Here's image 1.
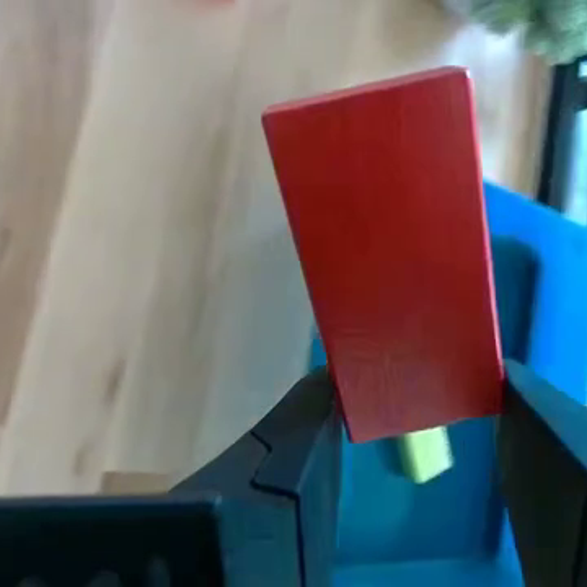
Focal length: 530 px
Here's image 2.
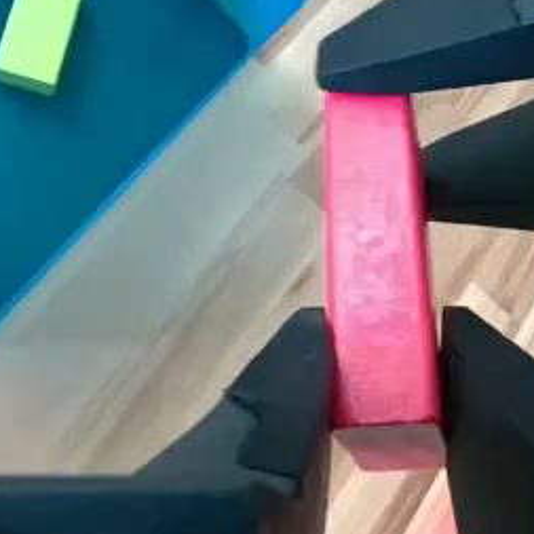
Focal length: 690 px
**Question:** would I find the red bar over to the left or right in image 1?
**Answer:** right

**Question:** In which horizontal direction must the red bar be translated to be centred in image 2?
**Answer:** left

